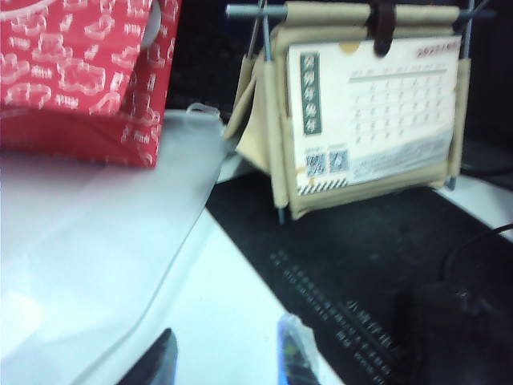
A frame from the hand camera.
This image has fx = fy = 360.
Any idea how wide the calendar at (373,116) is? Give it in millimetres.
112 mm

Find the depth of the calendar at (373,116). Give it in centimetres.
30.4 cm

